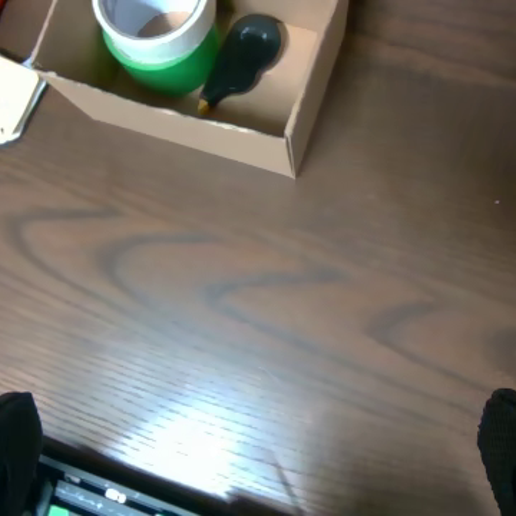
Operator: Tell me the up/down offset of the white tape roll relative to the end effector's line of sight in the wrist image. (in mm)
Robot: 68 up
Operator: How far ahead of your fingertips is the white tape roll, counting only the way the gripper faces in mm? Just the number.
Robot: 264
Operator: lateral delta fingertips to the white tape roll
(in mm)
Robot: 80 left
